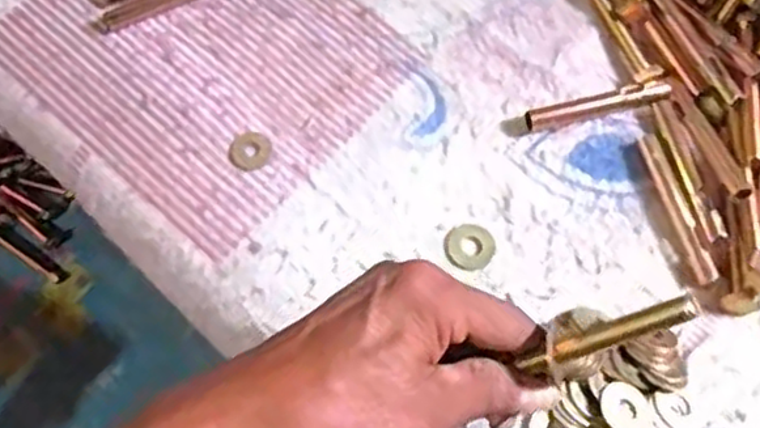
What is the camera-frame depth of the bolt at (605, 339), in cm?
30.8
